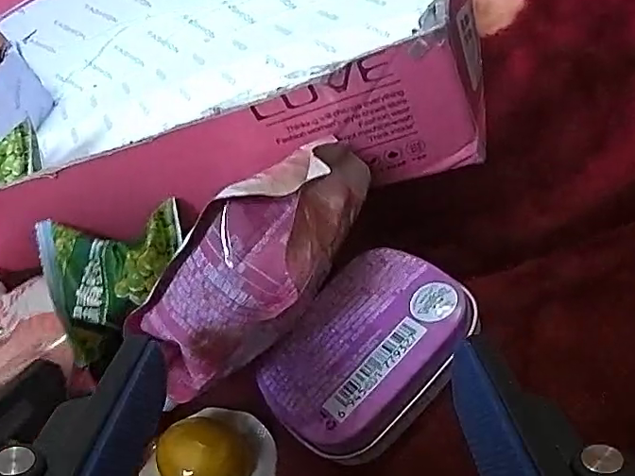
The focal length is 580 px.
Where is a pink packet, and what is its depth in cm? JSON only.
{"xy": [255, 258], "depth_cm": 12.3}
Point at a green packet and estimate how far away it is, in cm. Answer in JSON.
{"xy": [98, 279], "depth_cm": 19.2}
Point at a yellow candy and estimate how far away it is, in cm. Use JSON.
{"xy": [203, 458], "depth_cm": 14.5}
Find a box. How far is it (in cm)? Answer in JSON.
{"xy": [292, 2], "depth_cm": 32.4}
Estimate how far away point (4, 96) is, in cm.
33.8
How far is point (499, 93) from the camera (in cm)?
20.4
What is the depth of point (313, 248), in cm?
12.7
